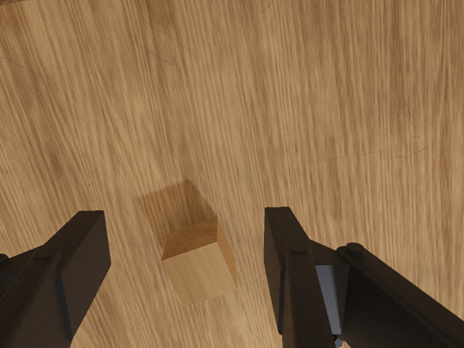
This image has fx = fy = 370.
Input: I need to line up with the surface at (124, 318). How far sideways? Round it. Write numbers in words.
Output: left: six centimetres
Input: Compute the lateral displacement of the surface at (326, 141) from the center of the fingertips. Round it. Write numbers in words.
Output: right: eight centimetres
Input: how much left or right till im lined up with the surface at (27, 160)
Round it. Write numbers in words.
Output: left: ten centimetres
